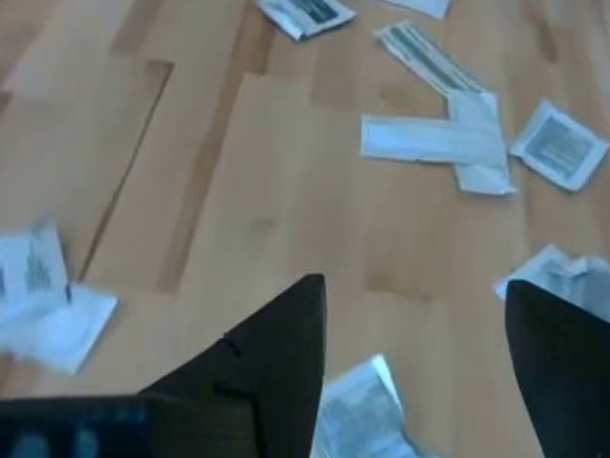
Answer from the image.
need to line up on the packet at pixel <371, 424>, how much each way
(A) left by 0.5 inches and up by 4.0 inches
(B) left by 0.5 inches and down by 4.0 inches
(B)
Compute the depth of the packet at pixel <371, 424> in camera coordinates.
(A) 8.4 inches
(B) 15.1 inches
(A)
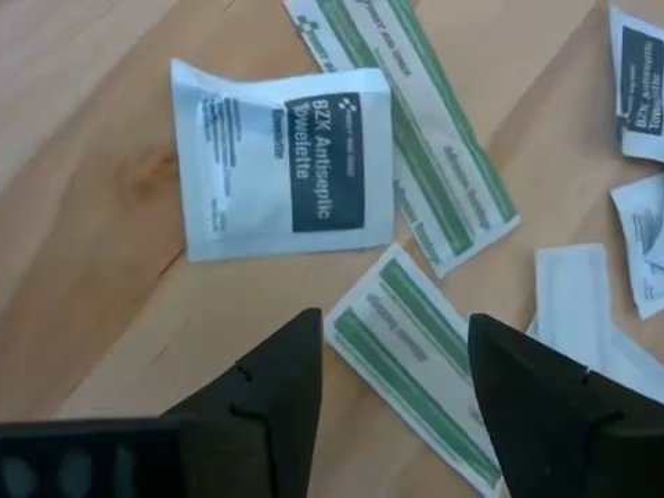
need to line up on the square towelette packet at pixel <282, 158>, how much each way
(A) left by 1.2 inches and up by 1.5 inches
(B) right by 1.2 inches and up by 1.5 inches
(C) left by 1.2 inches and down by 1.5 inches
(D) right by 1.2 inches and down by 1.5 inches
(A)
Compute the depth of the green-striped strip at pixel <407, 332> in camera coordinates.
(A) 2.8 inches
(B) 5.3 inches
(B)
